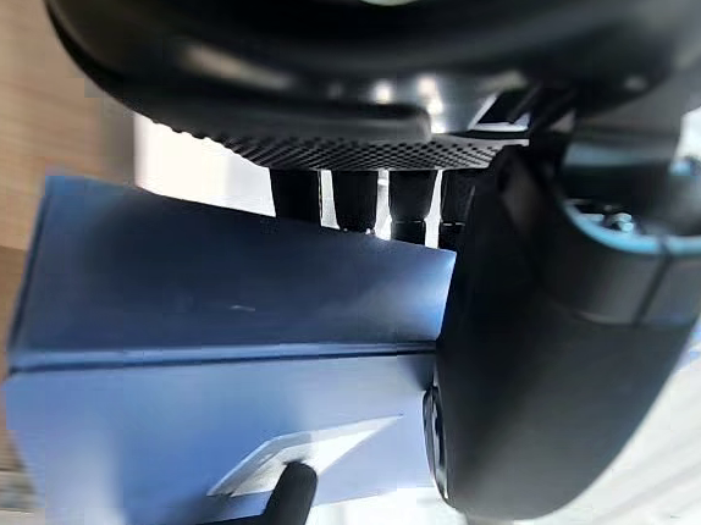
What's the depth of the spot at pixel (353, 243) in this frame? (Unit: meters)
about 0.102 meters
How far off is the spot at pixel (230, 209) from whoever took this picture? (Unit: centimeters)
about 9.6 centimeters
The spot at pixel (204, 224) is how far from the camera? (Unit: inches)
about 3.5 inches
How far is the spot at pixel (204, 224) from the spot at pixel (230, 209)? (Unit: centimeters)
about 0.9 centimeters
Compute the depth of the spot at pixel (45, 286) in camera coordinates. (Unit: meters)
about 0.065 meters
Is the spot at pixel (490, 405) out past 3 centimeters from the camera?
yes
